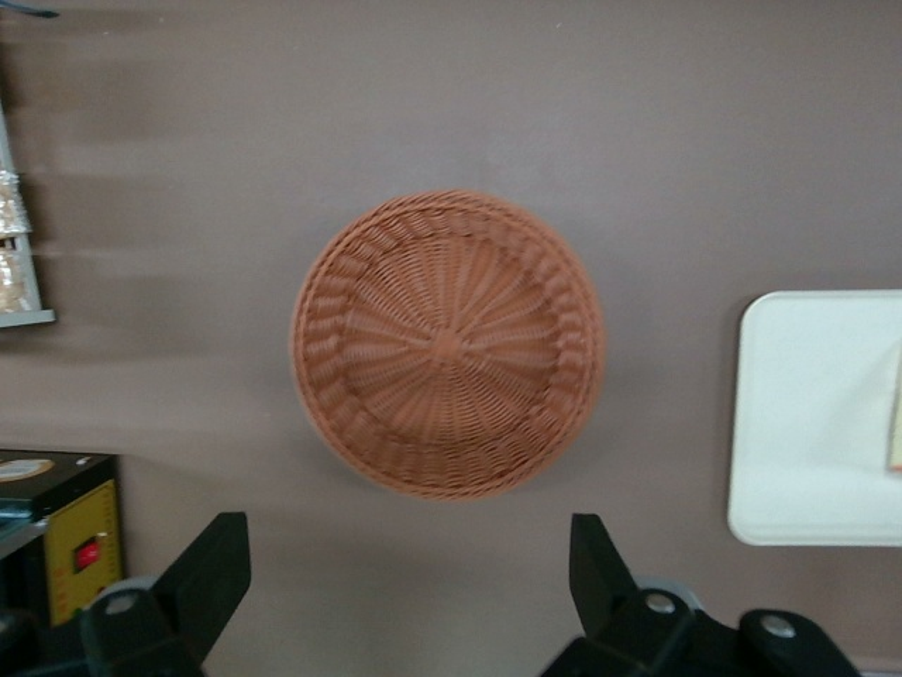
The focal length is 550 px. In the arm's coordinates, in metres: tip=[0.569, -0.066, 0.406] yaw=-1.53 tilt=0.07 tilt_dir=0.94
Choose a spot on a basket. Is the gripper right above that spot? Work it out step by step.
Basket: at (447, 347)
Where the gripper would land: (463, 351)
Gap right in the picture ≈ -0.016 m
Gap up in the picture ≈ 0.004 m
Picture right, in the arm's axes = (cos(yaw), sin(yaw)) = (cos(-1.53), sin(-1.53)) = (0.041, -0.999)
Picture up, in the arm's axes = (-sin(yaw), cos(yaw)) = (0.999, 0.041)
Move = gap right * picture right + gap up * picture up = -0.016 * (0.041, -0.999) + 0.004 * (0.999, 0.041) = (0.003, 0.016) m
Target = tip + move = (0.569, -0.066) + (0.003, 0.016) = (0.572, -0.050) m
Distance to move = sqrt(0.003^2 + 0.016^2) = 0.016 m
Lined up (within 0.02 m)? 0.016 < 0.02, so yes
